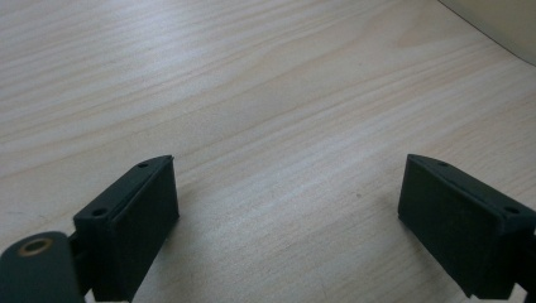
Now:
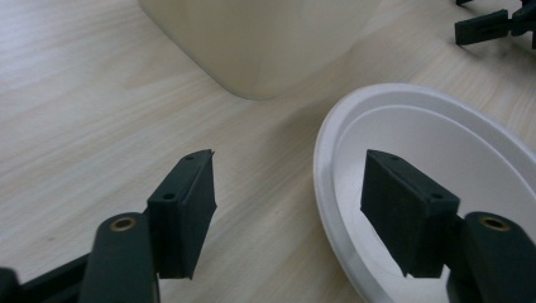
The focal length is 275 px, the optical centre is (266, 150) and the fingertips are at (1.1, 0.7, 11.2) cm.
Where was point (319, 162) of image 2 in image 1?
out of view
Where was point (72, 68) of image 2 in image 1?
[342, 23]
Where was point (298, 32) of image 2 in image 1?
out of view
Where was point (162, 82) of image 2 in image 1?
[437, 43]
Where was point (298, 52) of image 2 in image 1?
out of view
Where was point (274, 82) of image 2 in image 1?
out of view
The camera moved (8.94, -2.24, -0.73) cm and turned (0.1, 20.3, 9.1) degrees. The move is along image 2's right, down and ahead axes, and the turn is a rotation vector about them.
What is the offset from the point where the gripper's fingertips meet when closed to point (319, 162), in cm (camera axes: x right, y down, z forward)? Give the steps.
Match in image 1: out of view, so can't triangulate
Depth ≈ 12.3 cm
Right of the camera = (x - centre x) * depth / focal length = (319 - 266) * 12.3 / 275 = 2.4 cm
Down from the camera = (y - centre y) * depth / focal length = (162 - 150) * 12.3 / 275 = 0.5 cm
From the fingertips = (right, down, depth) - fingertips = (2.4, 0.5, 12.3) - (1.1, 0.7, 11.2) = (1.3, -0.2, 1.1) cm
Between the fingers? maybe
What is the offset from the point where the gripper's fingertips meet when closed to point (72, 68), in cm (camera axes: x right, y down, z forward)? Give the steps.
Match in image 1: (342, 23)
Lens distortion: small
With the camera's turn undone = (342, 23) rotated by (-0.1, -20.3, -9.1) degrees = (223, 24)
Shift in x = 223 - 72 = 151 px
Pixels from centre = 223 - 266 = -43 px
Depth = (focal length * move right - pixels from centre * move ahead) / shift = (275 * 8.94 - (-43) * (-0.73)) / 151 = (2458.5 - 31.39) / 151 = 2427.11 / 151 = 16.1 cm
Right of the camera ≈ -11.5 cm
Down from the camera ≈ -4.9 cm
From the fingertips = (right, down, depth) - fingertips = (-11.5, -4.9, 16.1) - (1.1, 0.7, 11.2) = (-12.6, -5.6, 4.9) cm
Between the fingers? no
